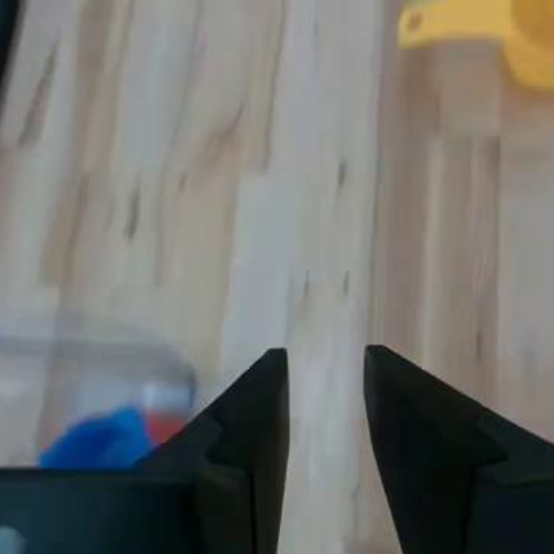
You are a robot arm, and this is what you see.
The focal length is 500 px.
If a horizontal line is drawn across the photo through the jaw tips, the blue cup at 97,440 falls below it.
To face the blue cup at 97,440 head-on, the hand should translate 4.5in left and 5.0in down.
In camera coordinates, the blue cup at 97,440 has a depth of 11.2in.
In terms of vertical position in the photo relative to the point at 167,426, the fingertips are further up.
